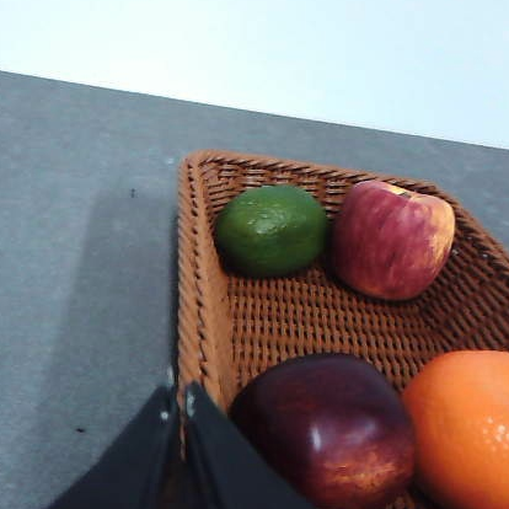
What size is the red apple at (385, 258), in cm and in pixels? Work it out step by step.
True size ≈ 6.8 cm
Endpoints: (375, 297), (405, 189)
Apparent size = sqrt((405 - 375)^2 + (297 - 189)^2) = 112 px
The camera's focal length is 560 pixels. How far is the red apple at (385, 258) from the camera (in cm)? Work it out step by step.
Depth = focal length * true size / apparent size = 560 * 6.8 / 112 = 34.0 cm
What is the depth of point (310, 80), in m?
0.70
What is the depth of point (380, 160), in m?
0.64
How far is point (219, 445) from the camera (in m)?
0.10
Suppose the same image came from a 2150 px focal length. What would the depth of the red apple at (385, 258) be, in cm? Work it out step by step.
Depth = focal length * true size / apparent size = 2150 * 6.8 / 112 = 130.5 cm
